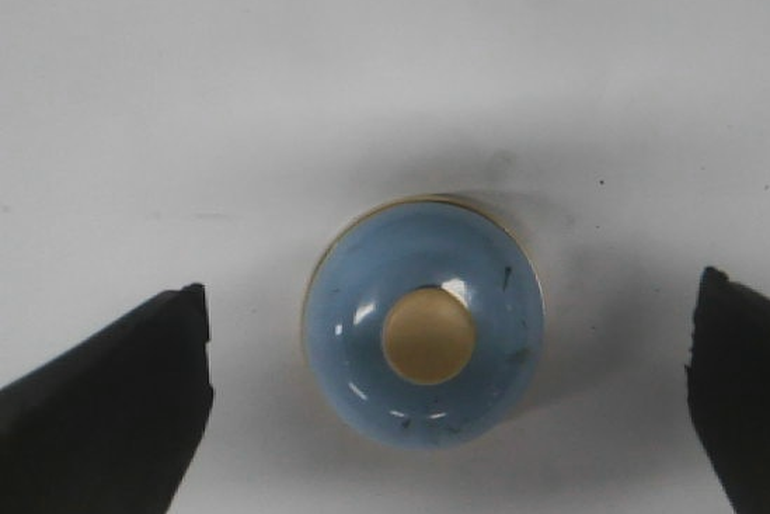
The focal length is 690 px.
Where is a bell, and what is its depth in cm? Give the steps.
Location: (422, 320)
Endpoints: (423, 197), (423, 447)
Size in the image = 447 − 197 = 250 px
True size ≈ 5.8 cm
Depth = focal length × true size / size in the image = 690 × 5.8 / 250 = 16.0 cm
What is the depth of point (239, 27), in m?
0.200
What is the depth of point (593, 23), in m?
0.205
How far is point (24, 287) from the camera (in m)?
0.187
